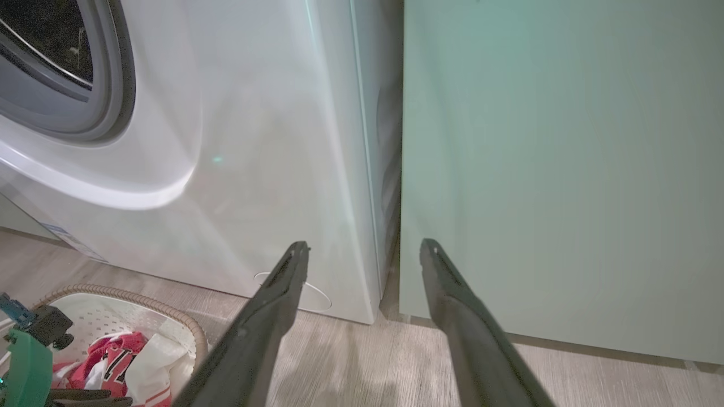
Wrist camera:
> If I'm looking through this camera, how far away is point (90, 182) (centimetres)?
Point (90, 182) sits 32.9 centimetres from the camera.
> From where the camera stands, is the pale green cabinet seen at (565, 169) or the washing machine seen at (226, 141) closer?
Of the two, the pale green cabinet seen at (565, 169) and the washing machine seen at (226, 141), the one nearest the camera is the pale green cabinet.
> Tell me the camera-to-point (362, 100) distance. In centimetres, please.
Point (362, 100) is at a depth of 17.0 centimetres.
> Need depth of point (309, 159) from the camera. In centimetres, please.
Along the camera's viewing axis, point (309, 159) is 18.6 centimetres out.
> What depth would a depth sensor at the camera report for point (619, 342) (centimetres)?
Point (619, 342) has a depth from the camera of 28.4 centimetres.
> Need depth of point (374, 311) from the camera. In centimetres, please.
The z-distance from the camera to point (374, 311) is 38.0 centimetres.
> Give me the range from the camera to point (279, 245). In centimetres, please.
The depth of point (279, 245) is 28.7 centimetres.
